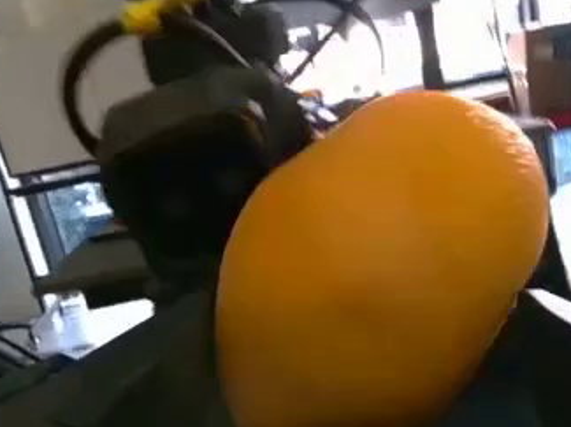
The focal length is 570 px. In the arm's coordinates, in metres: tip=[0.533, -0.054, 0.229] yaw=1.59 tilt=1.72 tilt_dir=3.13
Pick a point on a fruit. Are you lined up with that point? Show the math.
Fruit: pixel (383, 267)
Where the gripper would land if lowered straight down: (377, 316)
Gap right in the image ≈ 0.002 m
Gap up in the image ≈ -0.011 m (measured parallel to the ground, though from here the point appears above the landing spot)
Image right, in the arm's axes = (cos(yaw), sin(yaw)) = (cos(1.59), sin(1.59)) = (-0.019, 1.000)
Image up, in the arm's axes = (-sin(yaw), cos(yaw)) = (-1.000, -0.019)
Move = gap right * image right + gap up * image up = 0.002 * (-0.019, 1.000) + (-0.011) * (-1.000, -0.019) = (0.011, 0.002) m
Target = tip + move = (0.533, -0.054) + (0.011, 0.002) = (0.544, -0.052) m
Length of the move = sqrt(0.011^2 + 0.002^2) = 0.011 m
Lined up (within 0.02 m)? 0.011 < 0.02, so yes
